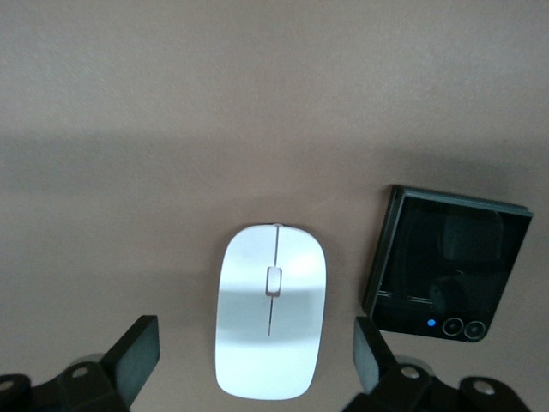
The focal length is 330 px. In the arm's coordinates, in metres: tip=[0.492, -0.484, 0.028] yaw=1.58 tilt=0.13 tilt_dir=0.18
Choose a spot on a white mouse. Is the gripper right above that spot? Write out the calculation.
White mouse: at (272, 322)
Spot straight below the gripper: (257, 319)
Gap right in the picture ≈ 0.008 m
Gap up in the picture ≈ -0.002 m
Picture right, in the arm's axes = (cos(yaw), sin(yaw)) = (cos(1.58), sin(1.58)) = (-0.009, 1.000)
Picture up, in the arm's axes = (-sin(yaw), cos(yaw)) = (-1.000, -0.009)
Move = gap right × picture right + gap up × picture up = 0.008 × (-0.009, 1.000) + (-0.002) × (-1.000, -0.009) = (0.002, 0.008) m
Target = tip + move = (0.492, -0.484) + (0.002, 0.008) = (0.494, -0.476) m
Distance to move = √(0.002² + 0.008²) = 0.008 m
Lined up (within 0.02 m)? 0.008 < 0.02, so yes
